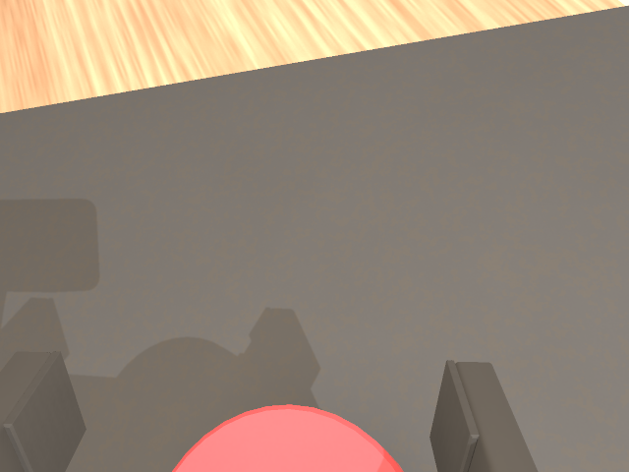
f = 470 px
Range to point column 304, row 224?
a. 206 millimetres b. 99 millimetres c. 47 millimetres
a
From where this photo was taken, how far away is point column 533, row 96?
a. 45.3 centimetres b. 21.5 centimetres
b
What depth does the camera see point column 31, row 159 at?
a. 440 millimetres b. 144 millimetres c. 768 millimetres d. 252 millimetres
d
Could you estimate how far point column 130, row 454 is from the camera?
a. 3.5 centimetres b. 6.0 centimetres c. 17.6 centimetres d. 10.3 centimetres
c
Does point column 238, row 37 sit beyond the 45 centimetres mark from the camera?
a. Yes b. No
b
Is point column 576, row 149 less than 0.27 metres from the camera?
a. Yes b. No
a
